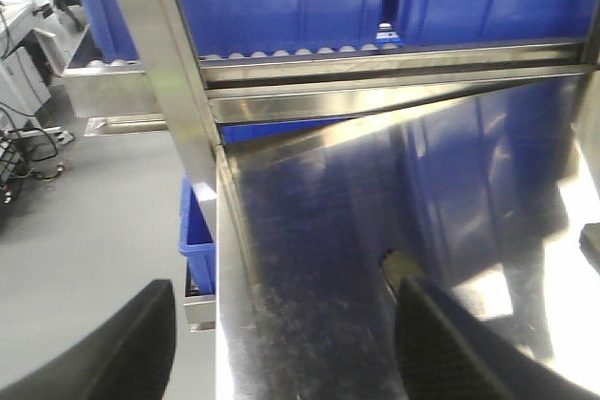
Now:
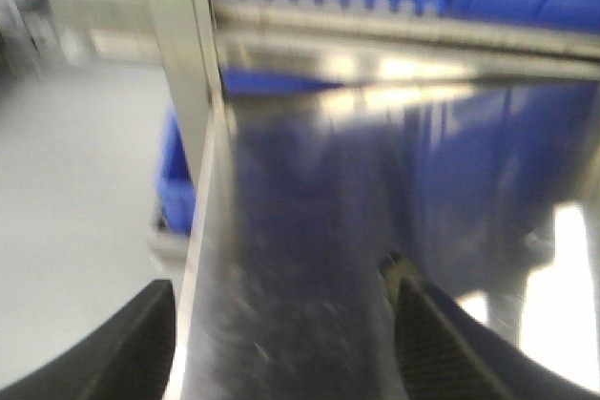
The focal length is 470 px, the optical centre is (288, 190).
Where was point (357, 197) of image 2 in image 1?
[351, 208]
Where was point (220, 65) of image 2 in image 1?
[217, 124]
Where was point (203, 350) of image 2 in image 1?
[237, 355]
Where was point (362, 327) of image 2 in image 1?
[371, 313]
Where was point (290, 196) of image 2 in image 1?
[293, 218]
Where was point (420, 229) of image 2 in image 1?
[410, 225]
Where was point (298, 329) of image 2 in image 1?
[316, 324]
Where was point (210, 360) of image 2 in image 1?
[244, 361]
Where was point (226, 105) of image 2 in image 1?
[227, 154]
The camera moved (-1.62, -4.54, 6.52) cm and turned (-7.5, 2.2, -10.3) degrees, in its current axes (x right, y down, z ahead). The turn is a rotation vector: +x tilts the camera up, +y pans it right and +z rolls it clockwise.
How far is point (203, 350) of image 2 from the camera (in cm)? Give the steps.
Match in image 1: (237, 355)
Lens distortion: small
With the camera's turn undone = (237, 355) rotated by (7.5, -2.2, 10.3) degrees = (198, 277)
Parallax in y = 277 − 350 = -73 px
Pixels from centre = 277 − 190 = 87 px
Depth = (focal length × move down − pixels from centre × move ahead) ÷ parallax = (470 × (-4.54) − 87 × 6.52) ÷ (-73) = (-2133.8 − 567.24) ÷ (-73) = -2701.04 ÷ (-73) = 37.0 cm
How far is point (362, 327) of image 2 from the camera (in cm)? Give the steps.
Match in image 1: (371, 313)
Lens distortion: small
With the camera's turn undone = (371, 313) rotated by (7.5, -2.2, 10.3) degrees = (334, 260)
Parallax in y = 260 − 327 = -67 px
Pixels from centre = 260 − 190 = 70 px
Depth = (focal length × move down − pixels from centre × move ahead) ÷ parallax = (470 × (-4.54) − 70 × 6.52) ÷ (-67) = (-2133.8 − 456.4) ÷ (-67) = -2590.2 ÷ (-67) = 38.7 cm
